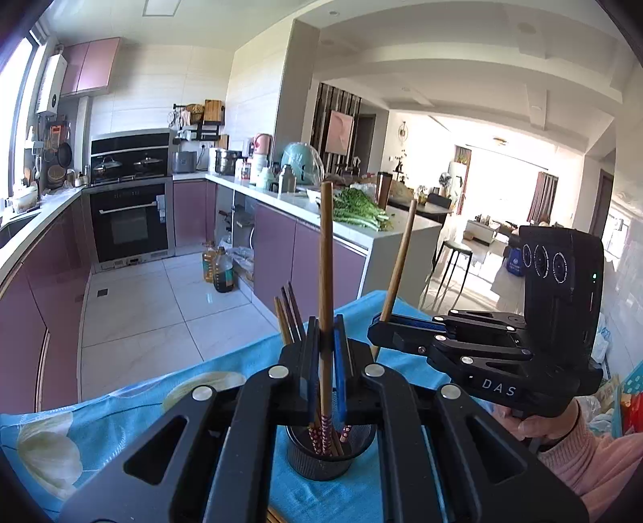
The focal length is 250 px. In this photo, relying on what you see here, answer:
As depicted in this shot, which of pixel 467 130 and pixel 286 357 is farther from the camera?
pixel 467 130

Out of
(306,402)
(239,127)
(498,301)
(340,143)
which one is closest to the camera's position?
(306,402)

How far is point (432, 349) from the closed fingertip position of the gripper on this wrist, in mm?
68

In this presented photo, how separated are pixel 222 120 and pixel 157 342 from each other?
2.417m

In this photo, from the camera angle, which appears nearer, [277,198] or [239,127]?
[277,198]

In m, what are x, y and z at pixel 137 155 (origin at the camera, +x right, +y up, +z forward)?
(-1.806, 1.008, 1.724)

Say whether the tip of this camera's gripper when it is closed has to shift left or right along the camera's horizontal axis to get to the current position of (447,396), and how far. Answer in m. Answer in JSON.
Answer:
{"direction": "right", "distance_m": 0.039}

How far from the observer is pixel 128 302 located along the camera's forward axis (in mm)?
1403

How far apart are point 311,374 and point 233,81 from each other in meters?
3.095

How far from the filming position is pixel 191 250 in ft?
7.447

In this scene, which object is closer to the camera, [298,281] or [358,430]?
[358,430]

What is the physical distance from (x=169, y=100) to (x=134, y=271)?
1.837m

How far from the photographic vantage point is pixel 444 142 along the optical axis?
16.605ft

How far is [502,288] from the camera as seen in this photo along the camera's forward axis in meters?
2.701

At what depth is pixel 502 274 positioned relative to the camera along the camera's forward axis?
307.6 cm

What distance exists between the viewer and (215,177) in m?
1.852

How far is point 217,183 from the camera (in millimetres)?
1923

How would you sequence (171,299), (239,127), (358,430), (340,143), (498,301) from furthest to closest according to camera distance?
(340,143) > (498,301) > (239,127) > (171,299) > (358,430)

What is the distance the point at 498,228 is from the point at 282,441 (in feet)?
17.102

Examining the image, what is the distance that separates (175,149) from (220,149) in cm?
81.1

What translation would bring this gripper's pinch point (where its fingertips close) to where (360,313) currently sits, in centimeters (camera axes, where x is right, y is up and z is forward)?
(7.9, -8.1, 39.2)

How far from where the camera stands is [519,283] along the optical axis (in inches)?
111.44

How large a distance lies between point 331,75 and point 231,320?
3.306 m

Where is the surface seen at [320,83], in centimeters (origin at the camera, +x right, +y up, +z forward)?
(-6.4, 271.2, 310.6)

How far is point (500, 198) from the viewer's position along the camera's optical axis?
4.401 meters

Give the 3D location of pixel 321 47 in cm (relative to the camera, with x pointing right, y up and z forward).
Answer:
(-3.3, 241.8, 204.0)

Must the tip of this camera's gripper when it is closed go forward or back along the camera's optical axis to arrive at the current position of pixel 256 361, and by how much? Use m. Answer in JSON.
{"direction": "forward", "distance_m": 0.227}
